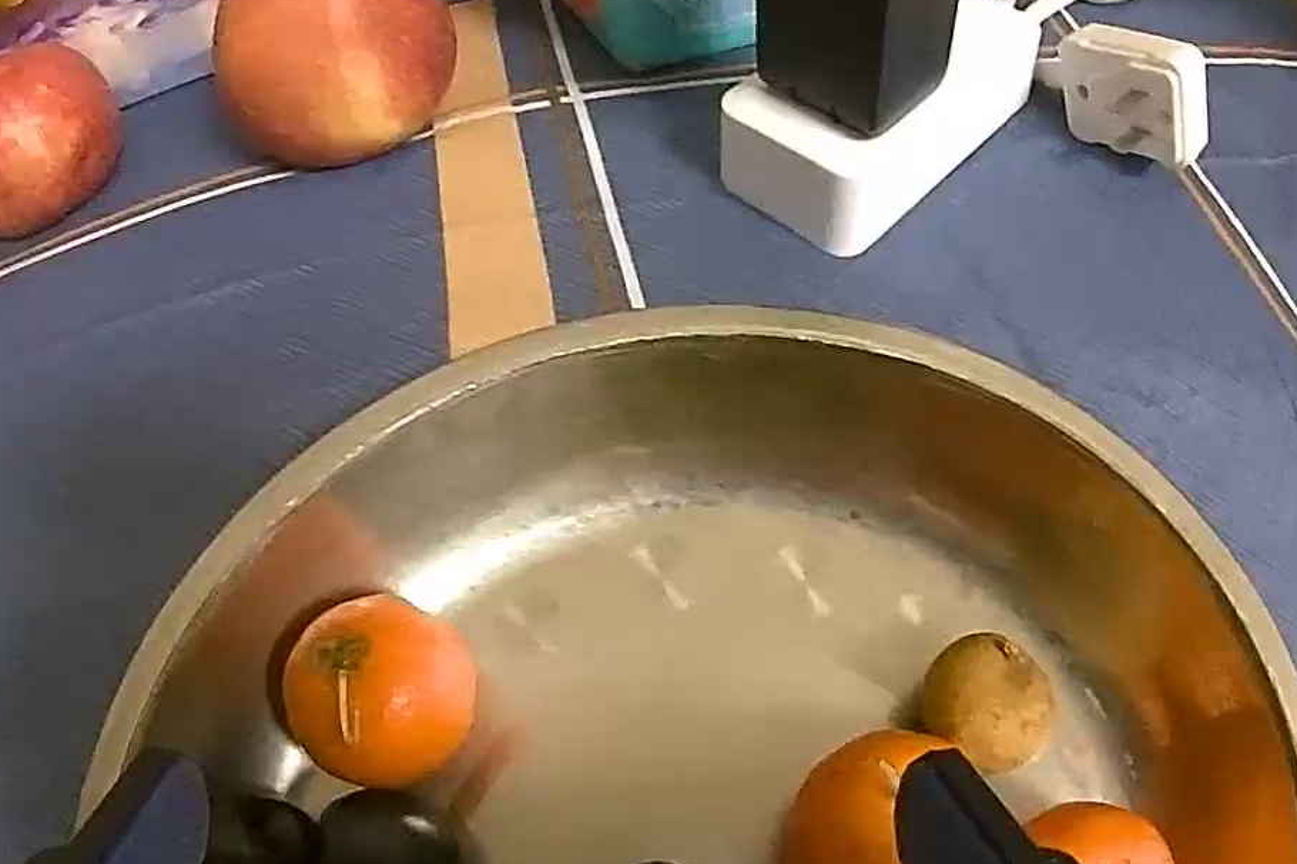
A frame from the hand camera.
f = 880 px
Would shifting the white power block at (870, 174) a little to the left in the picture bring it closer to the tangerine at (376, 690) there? yes
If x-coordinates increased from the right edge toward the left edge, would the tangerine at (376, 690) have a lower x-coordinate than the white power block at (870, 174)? no
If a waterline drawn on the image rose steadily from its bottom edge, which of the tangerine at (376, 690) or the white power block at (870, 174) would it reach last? the white power block
